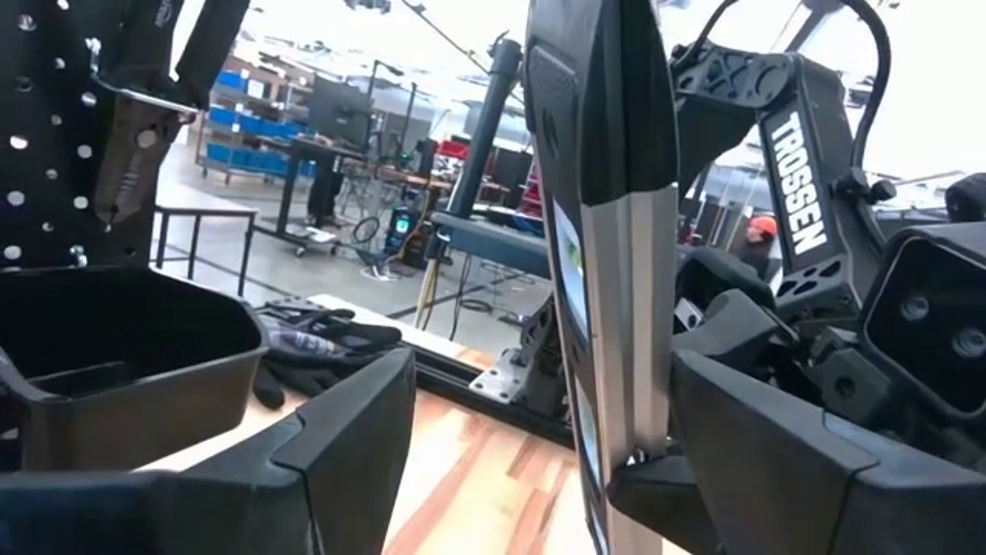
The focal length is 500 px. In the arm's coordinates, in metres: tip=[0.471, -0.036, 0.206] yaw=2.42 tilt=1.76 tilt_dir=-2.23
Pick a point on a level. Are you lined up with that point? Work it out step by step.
Level: pixel (610, 309)
Where the gripper would land if lowered straight down: (543, 369)
Gap right in the image ~ 0.008 m
Gap up in the image ~ -0.004 m
Image right, in the arm's axes = (cos(yaw), sin(yaw)) = (cos(2.42), sin(2.42)) = (-0.751, 0.661)
Image up, in the arm's axes = (-sin(yaw), cos(yaw)) = (-0.661, -0.751)
Move = gap right * image right + gap up * image up = 0.008 * (-0.751, 0.661) + (-0.004) * (-0.661, -0.751) = (-0.003, 0.008) m
Target = tip + move = (0.471, -0.036) + (-0.003, 0.008) = (0.468, -0.028) m
Length of the move = sqrt((-0.003)**2 + 0.008**2) = 0.009 m
Lined up (within 0.02 m)? 0.009 < 0.02, so yes
